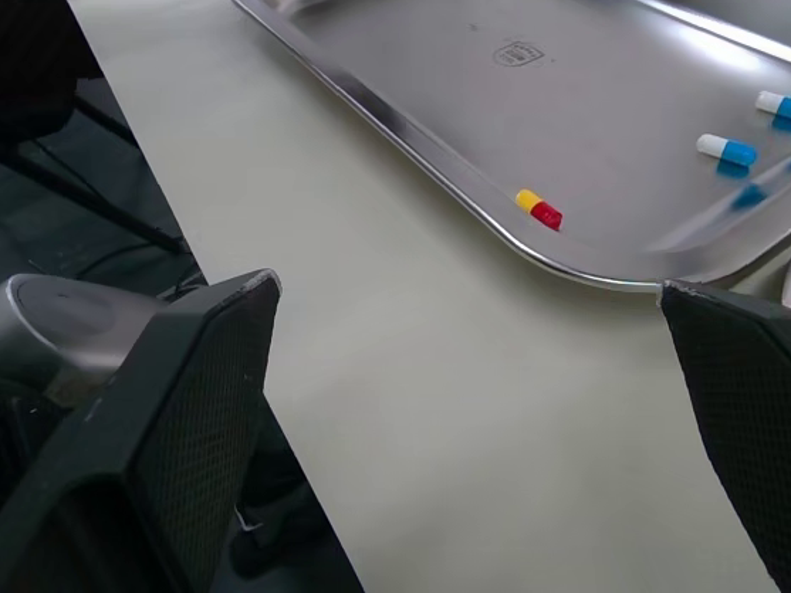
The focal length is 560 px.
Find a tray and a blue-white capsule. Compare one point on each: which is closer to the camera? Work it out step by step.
Tray: pixel (550, 54), depth ≈ 27.6 cm
Blue-white capsule: pixel (710, 145), depth ≈ 21.2 cm
Comparison: 21.2 < 27.6
Answer: blue-white capsule
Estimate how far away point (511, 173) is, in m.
0.21
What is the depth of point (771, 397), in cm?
7.1
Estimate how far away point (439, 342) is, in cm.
16.7
